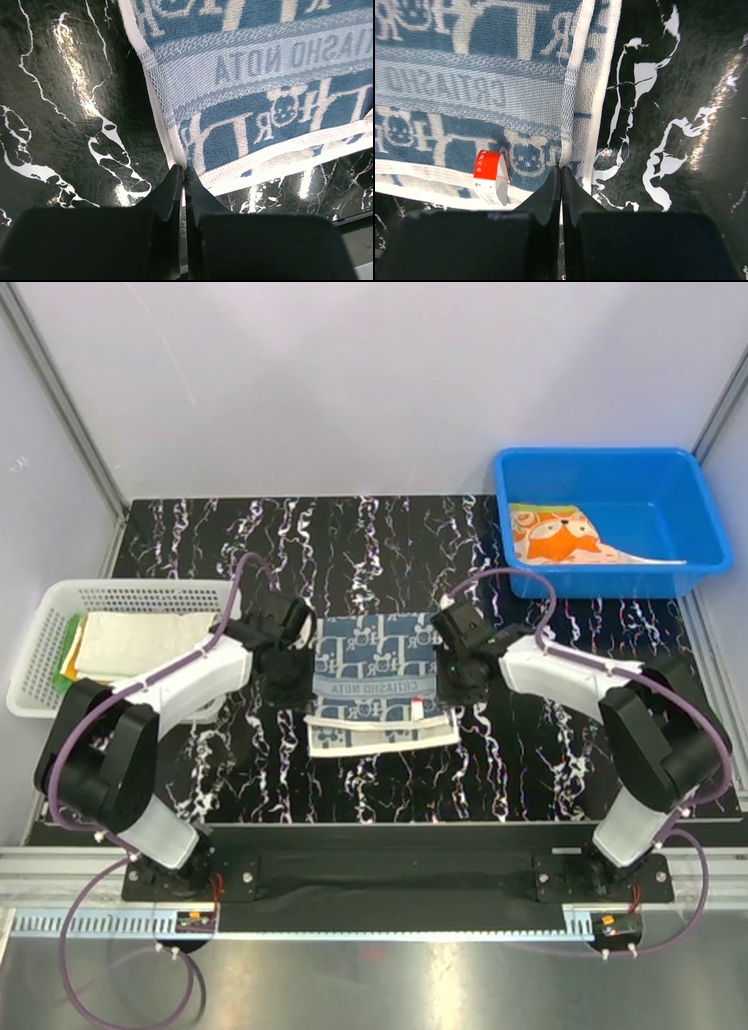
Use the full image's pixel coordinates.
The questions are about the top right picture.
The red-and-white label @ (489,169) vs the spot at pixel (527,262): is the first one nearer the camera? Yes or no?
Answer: no
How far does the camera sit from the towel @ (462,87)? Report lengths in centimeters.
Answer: Depth: 15.1 cm.
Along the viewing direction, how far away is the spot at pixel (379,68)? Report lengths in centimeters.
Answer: That's 15.5 cm.
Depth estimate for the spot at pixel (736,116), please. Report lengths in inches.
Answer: It's about 5.2 in away.
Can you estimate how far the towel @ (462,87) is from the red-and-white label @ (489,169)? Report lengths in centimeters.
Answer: Best guess: 5.7 cm.
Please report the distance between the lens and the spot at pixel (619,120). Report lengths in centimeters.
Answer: 14.6 cm.
